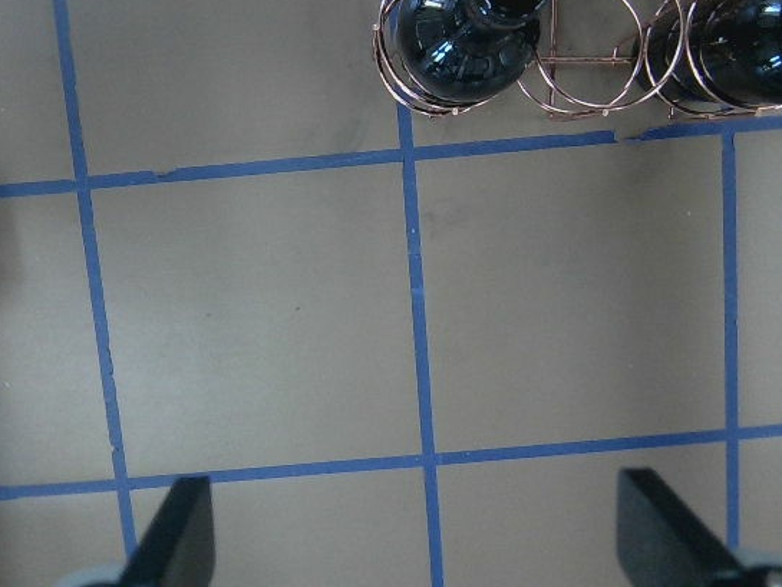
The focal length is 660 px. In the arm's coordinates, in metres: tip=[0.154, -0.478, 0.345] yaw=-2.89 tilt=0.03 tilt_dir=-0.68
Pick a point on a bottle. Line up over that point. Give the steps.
Bottle: at (467, 30)
Spot straight below the gripper: (385, 286)
Offset right in the picture ≈ 0.034 m
Offset up in the picture ≈ 0.141 m
Picture right, in the arm's axes = (cos(yaw), sin(yaw)) = (cos(-2.89), sin(-2.89)) = (-0.969, -0.249)
Picture up, in the arm's axes = (-sin(yaw), cos(yaw)) = (0.249, -0.969)
Move = offset right * picture right + offset up * picture up = 0.034 * (-0.969, -0.249) + 0.141 * (0.249, -0.969) = (0.002, -0.145) m
Goal = tip + move = (0.154, -0.478) + (0.002, -0.145) = (0.156, -0.623) m
Length of the move = sqrt(0.002^2 + (-0.145)^2) = 0.145 m
Lined up before the move (within 0.02 m)? 0.145 >= 0.02, so no
